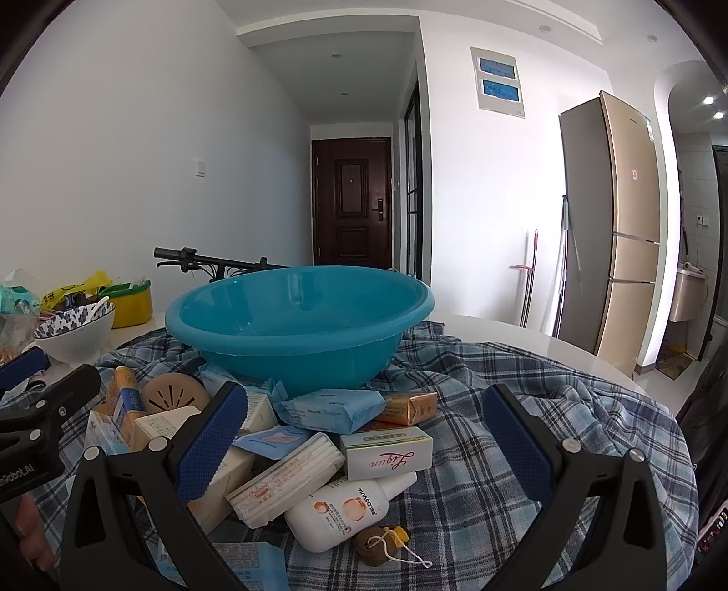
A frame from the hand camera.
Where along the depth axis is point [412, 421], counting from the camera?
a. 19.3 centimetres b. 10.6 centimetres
a
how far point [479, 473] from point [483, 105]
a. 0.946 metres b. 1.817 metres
b
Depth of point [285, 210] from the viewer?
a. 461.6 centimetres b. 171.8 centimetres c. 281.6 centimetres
c
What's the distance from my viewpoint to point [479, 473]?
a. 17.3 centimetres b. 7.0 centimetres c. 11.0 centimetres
a
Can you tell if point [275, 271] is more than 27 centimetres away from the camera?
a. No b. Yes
b
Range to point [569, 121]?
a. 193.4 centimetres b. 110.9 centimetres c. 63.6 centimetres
b
